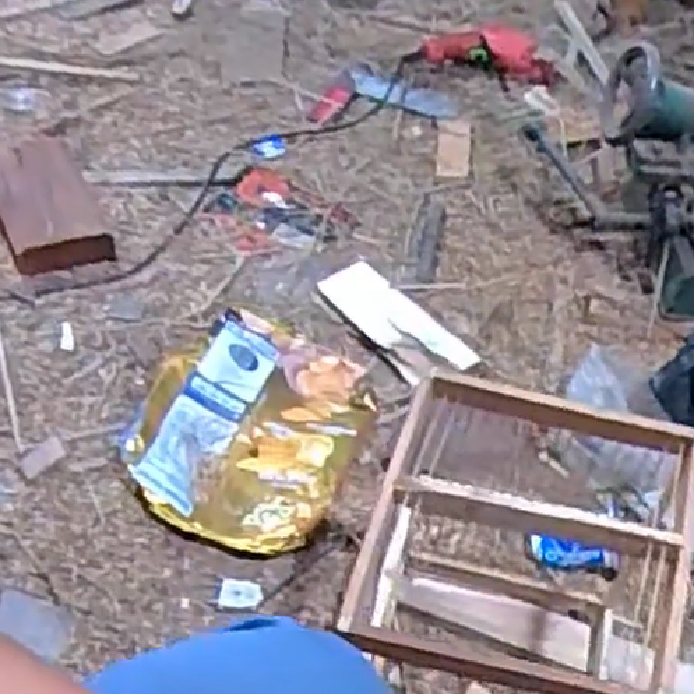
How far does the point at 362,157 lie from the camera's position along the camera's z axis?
56.68 inches

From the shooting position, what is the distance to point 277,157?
1.426 metres

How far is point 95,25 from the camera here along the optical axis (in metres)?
1.592

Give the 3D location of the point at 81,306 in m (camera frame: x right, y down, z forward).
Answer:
(-0.305, -0.044, 1.210)

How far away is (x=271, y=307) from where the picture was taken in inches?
49.22

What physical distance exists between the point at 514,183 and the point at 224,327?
0.510m

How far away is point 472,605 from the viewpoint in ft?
3.202

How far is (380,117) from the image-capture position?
1.504 metres

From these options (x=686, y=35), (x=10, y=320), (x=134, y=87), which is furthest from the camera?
(x=686, y=35)

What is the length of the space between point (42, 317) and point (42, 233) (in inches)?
5.10

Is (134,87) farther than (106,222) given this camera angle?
Yes

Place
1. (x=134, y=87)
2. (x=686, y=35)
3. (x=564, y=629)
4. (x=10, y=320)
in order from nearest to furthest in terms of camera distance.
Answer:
1. (x=564, y=629)
2. (x=10, y=320)
3. (x=134, y=87)
4. (x=686, y=35)

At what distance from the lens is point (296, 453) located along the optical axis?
108.9 cm

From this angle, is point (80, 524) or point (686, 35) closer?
point (80, 524)

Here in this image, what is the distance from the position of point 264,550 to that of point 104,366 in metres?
0.296

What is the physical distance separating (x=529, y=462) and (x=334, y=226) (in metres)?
0.447

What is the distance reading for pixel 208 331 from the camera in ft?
3.819

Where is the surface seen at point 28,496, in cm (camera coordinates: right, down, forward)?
(-31.7, 15.2, 103.2)

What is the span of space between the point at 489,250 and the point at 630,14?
63.2 centimetres

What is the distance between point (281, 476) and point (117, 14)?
87.5 centimetres

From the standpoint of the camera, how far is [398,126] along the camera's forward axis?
1490 millimetres

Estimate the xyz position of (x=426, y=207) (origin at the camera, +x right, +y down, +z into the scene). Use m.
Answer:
(0.112, -0.190, 1.407)
